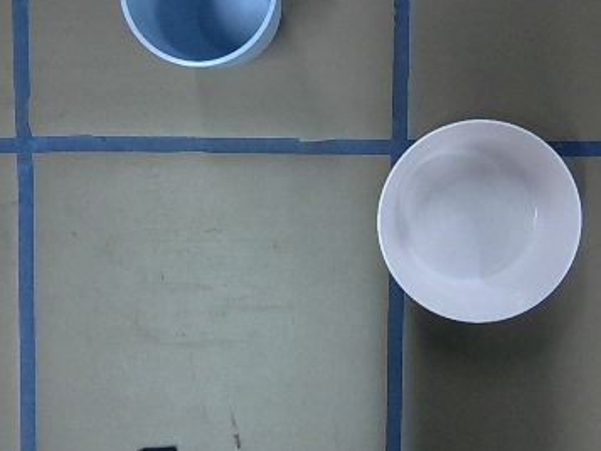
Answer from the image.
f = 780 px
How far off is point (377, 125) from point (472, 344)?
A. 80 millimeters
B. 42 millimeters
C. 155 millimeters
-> C
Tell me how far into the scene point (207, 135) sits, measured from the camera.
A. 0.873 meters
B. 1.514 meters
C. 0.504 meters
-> C
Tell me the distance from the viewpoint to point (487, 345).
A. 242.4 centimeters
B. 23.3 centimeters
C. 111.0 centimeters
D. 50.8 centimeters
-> D
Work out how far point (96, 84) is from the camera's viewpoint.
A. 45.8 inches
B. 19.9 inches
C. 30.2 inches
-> B
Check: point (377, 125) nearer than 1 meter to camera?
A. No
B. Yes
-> B
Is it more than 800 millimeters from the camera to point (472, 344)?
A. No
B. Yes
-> A
